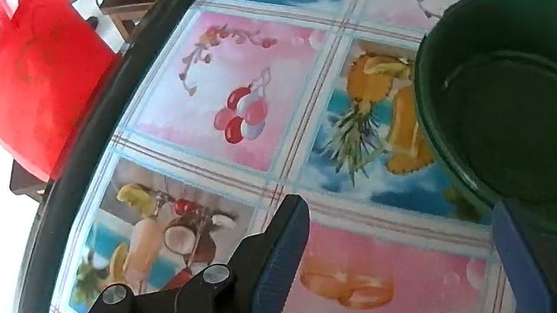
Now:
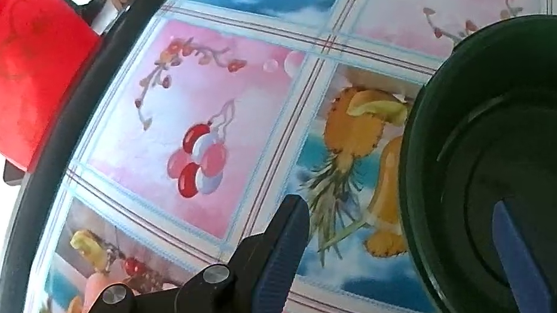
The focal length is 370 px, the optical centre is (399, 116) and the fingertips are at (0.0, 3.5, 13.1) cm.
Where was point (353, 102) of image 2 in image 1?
[367, 64]
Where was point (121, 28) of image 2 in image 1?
[158, 21]
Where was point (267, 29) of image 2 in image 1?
[291, 16]
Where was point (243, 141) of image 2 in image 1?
[280, 97]
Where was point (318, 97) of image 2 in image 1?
[339, 62]
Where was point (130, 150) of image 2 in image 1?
[177, 112]
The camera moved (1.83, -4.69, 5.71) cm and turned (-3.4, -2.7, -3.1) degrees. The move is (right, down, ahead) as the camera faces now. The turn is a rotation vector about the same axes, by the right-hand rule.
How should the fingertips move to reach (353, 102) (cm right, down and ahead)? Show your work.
Same point in image 1: (367, 64)
Lens distortion: small
Corrected for the turn = (367, 64) rotated by (3.4, 2.7, 3.1) degrees = (388, 40)
Disparity in y = 40 - 102 = -62 px
Pixels from centre = 40 - 116 = -76 px
Depth = (focal length · move down - pixels from centre · move ahead) / disparity = (370 · (-4.69) - (-76) · 5.71) / (-62) = (-1735.3 - (-433.96)) / (-62) = -1301.34 / (-62) = 21.0 cm
Right of the camera = (x - centre x) · depth / focal length = (353 - 399) · 21.0 / 370 = -2.6 cm
Down from the camera = (y - centre y) · depth / focal length = (102 - 116) · 21.0 / 370 = -0.8 cm
Offset = (right, down, depth) - fingertips = (-2.6, -0.8, 21.0) - (0.0, 3.5, 13.1) = (-2.6, -4.3, 7.9) cm
Between the fingers? no
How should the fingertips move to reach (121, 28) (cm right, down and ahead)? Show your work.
Same point in image 1: (158, 21)
Lens distortion: too large to triangulate
Estimated depth ≈ 22.5 cm
Right of the camera ≈ -22.0 cm
Down from the camera ≈ -6.9 cm
Offset = (right, down, depth) - fingertips = (-22.0, -6.9, 22.5) - (0.0, 3.5, 13.1) = (-22.0, -10.4, 9.4) cm
Between the fingers? no
